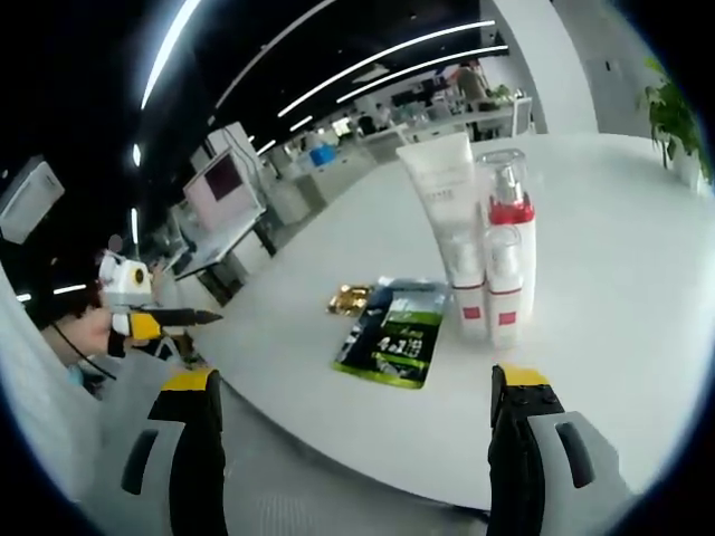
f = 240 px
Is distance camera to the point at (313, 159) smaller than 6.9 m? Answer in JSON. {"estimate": true}
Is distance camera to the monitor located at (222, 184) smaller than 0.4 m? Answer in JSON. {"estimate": false}
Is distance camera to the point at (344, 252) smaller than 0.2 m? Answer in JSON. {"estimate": false}
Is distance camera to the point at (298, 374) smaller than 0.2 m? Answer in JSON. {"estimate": false}
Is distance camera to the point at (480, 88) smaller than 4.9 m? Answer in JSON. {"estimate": true}
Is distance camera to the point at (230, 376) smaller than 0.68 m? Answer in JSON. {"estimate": true}
